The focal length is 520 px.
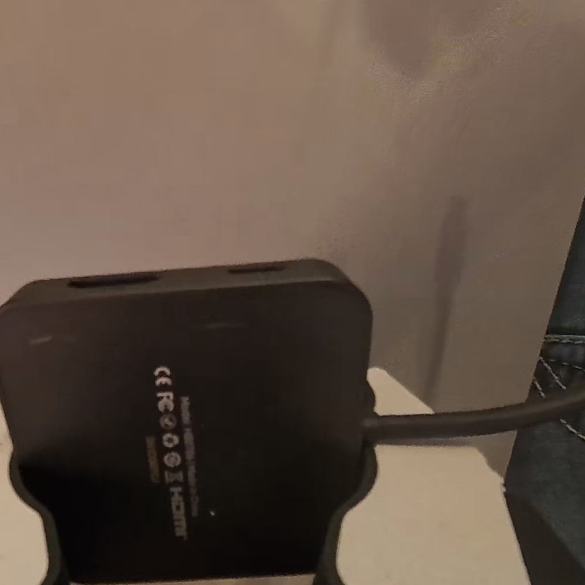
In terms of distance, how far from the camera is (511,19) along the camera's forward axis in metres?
0.240

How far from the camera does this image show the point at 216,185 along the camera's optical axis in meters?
0.222

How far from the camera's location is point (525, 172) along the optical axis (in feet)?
0.780

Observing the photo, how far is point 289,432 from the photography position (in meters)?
0.087

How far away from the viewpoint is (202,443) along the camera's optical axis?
8.5 centimetres

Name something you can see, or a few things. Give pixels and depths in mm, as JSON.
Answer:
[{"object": "switch", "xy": [178, 416], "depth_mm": 83}]

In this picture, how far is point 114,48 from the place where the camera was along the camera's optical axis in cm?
22.0

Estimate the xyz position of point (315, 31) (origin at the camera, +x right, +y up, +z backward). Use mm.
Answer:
(2, 93, -230)

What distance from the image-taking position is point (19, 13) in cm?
21.6

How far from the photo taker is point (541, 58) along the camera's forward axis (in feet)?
0.789

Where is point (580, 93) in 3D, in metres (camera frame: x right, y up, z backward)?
(0.100, 0.066, -0.241)
